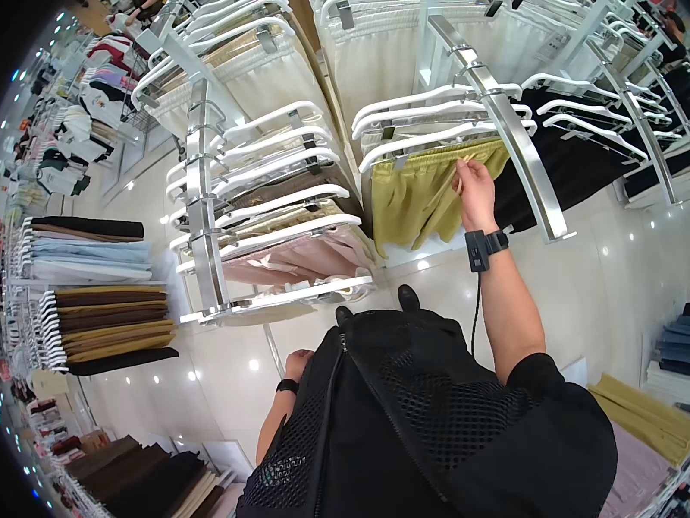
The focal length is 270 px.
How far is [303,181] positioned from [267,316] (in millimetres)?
382

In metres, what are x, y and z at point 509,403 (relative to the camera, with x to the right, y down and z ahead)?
(0.154, 0.140, 0.189)

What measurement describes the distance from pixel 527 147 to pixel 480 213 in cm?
19.3

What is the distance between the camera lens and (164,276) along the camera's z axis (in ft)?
5.038

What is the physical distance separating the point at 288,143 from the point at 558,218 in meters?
0.514

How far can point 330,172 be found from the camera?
1.565 feet

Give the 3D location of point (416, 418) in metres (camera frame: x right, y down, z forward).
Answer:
(0.063, 0.150, 0.209)

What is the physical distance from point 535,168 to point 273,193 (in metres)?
0.448

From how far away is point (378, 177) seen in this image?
448 millimetres

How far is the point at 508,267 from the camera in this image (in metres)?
0.388

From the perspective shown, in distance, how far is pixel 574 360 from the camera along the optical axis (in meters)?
1.172

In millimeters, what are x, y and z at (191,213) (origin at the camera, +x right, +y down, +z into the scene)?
(-200, -59, 297)

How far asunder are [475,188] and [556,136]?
0.873 ft

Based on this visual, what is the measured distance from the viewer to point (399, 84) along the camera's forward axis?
50.6 centimetres

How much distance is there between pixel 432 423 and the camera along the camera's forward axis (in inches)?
7.71

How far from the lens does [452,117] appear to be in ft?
1.499

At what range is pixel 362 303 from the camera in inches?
59.61
